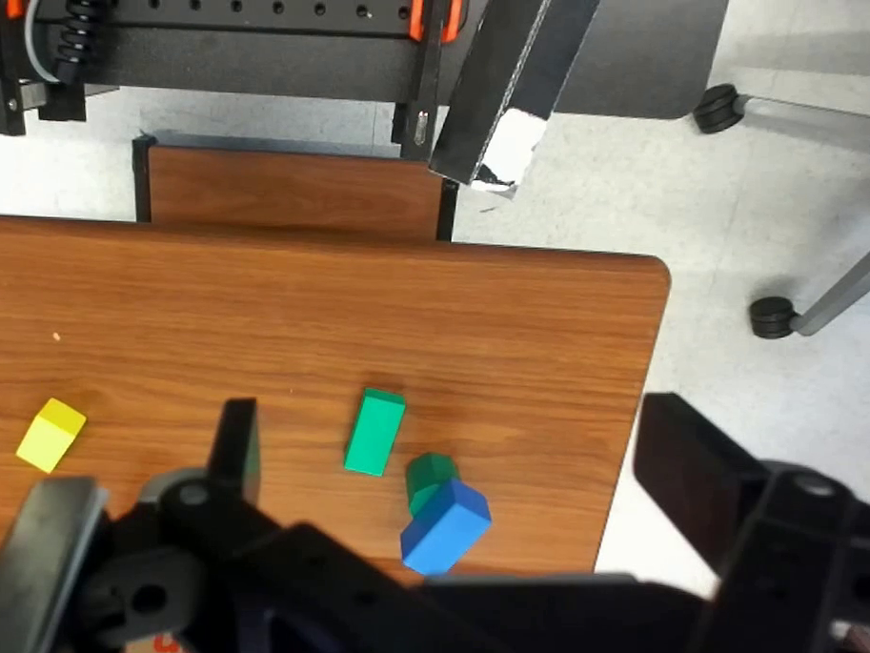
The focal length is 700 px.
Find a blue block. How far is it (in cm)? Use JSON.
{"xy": [453, 520], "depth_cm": 45.2}
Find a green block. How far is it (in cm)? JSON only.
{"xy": [376, 427], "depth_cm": 48.6}
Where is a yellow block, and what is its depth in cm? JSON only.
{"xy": [59, 420], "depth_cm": 49.4}
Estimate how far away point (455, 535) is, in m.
0.456
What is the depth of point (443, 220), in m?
1.058
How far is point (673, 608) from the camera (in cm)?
9.0
